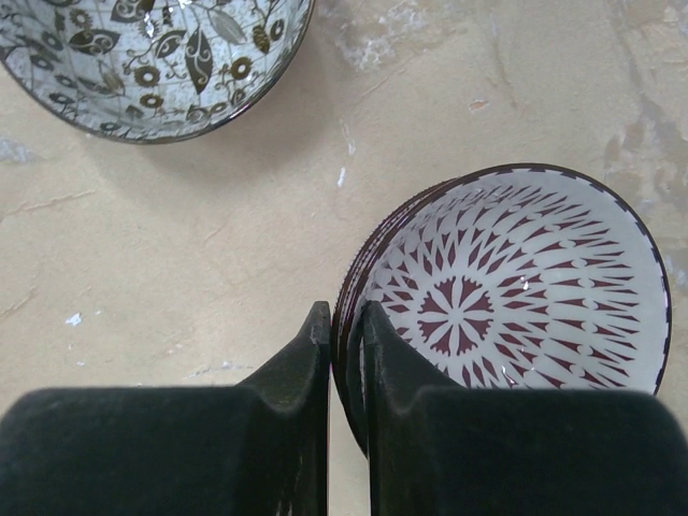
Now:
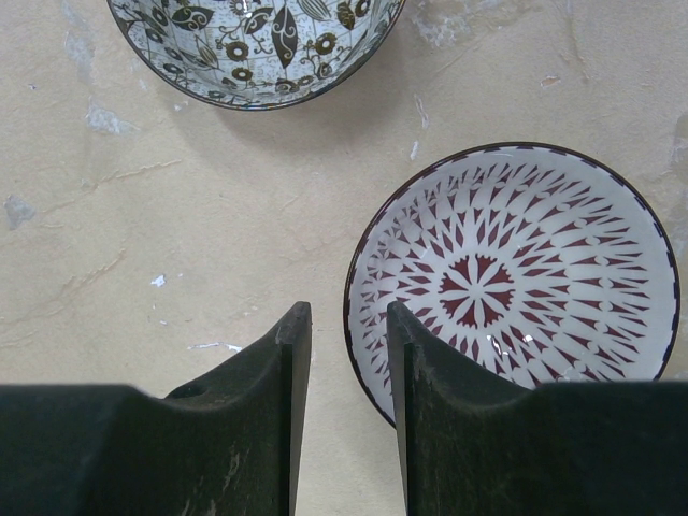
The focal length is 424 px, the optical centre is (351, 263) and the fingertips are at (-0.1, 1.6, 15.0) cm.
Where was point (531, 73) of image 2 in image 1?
[459, 97]
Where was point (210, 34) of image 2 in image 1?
[116, 59]
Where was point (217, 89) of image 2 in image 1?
[114, 120]
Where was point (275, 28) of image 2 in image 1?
[189, 52]
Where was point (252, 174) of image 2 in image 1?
[171, 204]
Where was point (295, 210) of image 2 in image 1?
[218, 241]
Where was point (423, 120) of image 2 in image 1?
[349, 146]
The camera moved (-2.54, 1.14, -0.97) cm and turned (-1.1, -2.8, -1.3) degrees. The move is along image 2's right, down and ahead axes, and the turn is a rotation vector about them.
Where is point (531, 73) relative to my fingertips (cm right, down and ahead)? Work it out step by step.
Match in image 1: (459, 97)
Lens distortion: small
Without the rotation = (459, 97) rotated by (1.1, 2.8, 1.3) degrees = (486, 88)
Shift in x = 486 - 531 = -45 px
Pixels from centre = 486 - 351 = 135 px
Depth = (focal length * move right - pixels from centre * move ahead) / shift = (424 * (-2.54) - 135 * (-0.97)) / (-45) = (-1076.96 - (-130.95)) / (-45) = -946.01 / (-45) = 21.0 cm
Right of the camera: about 9.1 cm
Down from the camera: about -9.6 cm
From the fingertips = (right, down, depth) - fingertips = (9.1, -9.6, 21.0) - (-0.1, 1.6, 15.0) = (9.2, -11.2, 6.0) cm
Between the fingers? no
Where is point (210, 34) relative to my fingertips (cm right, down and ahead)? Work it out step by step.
Match in image 1: (116, 59)
Lens distortion: small
Without the rotation = (116, 59) rotated by (1.1, 2.8, 1.3) degrees = (145, 49)
Shift in x = 145 - 210 = -65 px
Pixels from centre = 145 - 351 = -206 px
Depth = (focal length * move right - pixels from centre * move ahead) / shift = (424 * (-2.54) - (-206) * (-0.97)) / (-65) = (-1076.96 - 199.82) / (-65) = -1276.78 / (-65) = 19.6 cm
Right of the camera: about -6.7 cm
Down from the camera: about -10.7 cm
From the fingertips = (right, down, depth) - fingertips = (-6.7, -10.7, 19.6) - (-0.1, 1.6, 15.0) = (-6.6, -12.3, 4.6) cm
Between the fingers? no
